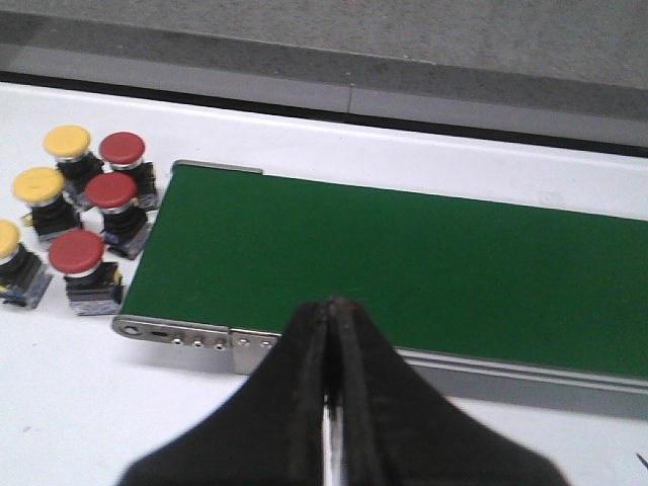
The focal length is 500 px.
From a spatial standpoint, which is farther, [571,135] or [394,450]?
[571,135]

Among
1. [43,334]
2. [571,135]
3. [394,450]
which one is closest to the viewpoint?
[394,450]

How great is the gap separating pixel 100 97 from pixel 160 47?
0.353 feet

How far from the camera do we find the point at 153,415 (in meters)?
0.366

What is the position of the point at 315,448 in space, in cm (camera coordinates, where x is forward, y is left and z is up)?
(7.1, 0.1, -3.2)

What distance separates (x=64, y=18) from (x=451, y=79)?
0.403 m

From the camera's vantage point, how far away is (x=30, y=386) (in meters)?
0.371

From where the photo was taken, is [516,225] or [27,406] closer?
[27,406]

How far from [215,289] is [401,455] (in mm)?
311

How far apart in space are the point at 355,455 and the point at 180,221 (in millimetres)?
347

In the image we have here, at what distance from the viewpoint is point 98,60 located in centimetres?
55.4

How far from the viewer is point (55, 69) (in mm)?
571

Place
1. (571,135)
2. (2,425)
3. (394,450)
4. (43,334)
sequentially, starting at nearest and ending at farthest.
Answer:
(394,450), (2,425), (43,334), (571,135)

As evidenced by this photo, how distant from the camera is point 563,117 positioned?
1.851 ft

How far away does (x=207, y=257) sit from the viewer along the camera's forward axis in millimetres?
375

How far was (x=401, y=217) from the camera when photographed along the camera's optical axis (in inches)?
16.44

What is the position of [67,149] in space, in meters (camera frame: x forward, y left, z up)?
(0.422, 0.217, 0.060)

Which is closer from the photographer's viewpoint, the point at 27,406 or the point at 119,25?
the point at 27,406

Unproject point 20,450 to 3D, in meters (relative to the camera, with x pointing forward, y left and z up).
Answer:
(0.344, 0.210, -0.158)

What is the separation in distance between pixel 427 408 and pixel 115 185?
0.382m

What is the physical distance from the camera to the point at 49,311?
0.409 meters

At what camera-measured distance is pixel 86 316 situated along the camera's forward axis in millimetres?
410

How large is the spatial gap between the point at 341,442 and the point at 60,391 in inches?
14.00
